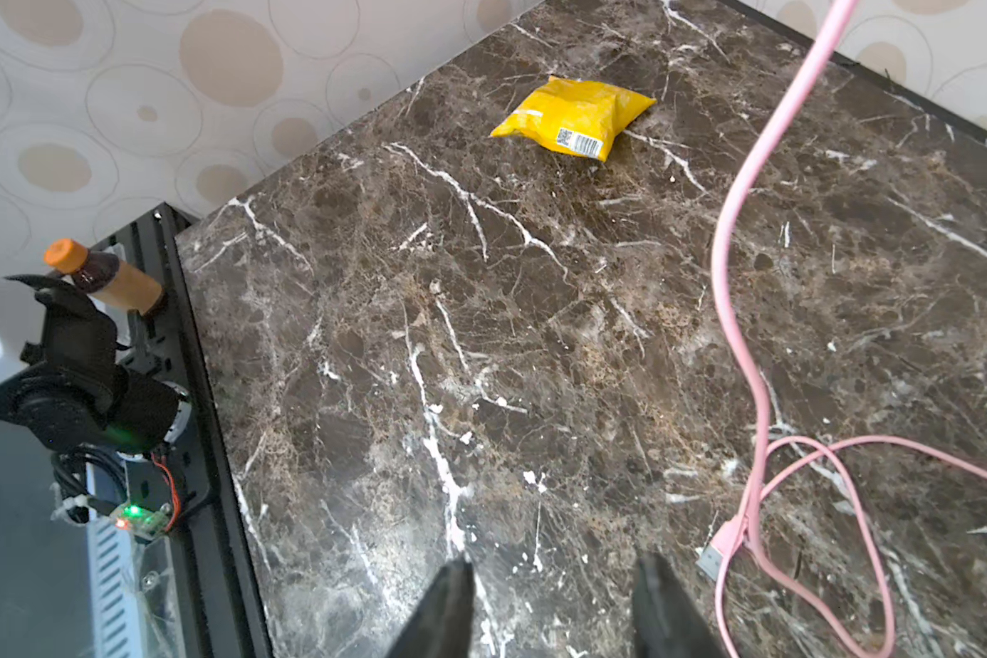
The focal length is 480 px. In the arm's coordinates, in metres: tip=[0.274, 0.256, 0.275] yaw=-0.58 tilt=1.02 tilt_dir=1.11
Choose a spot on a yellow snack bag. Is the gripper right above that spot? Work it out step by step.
Yellow snack bag: pixel (570, 115)
Where the gripper would land: (626, 605)
Offset right in the image ≈ -0.017 m
Offset up in the image ≈ 0.385 m
Image right, in the arm's axes = (cos(yaw), sin(yaw)) = (cos(-0.58), sin(-0.58)) = (0.836, -0.548)
Image up, in the arm's axes = (-sin(yaw), cos(yaw)) = (0.548, 0.836)
Move = offset right × image right + offset up × image up = -0.017 × (0.836, -0.548) + 0.385 × (0.548, 0.836) = (0.197, 0.331) m
Target = tip + move = (0.274, 0.256) + (0.197, 0.331) = (0.471, 0.587) m
Distance to move = √(0.197² + 0.331²) = 0.385 m
Lined up (within 0.02 m)? 0.385 ≥ 0.02, so no
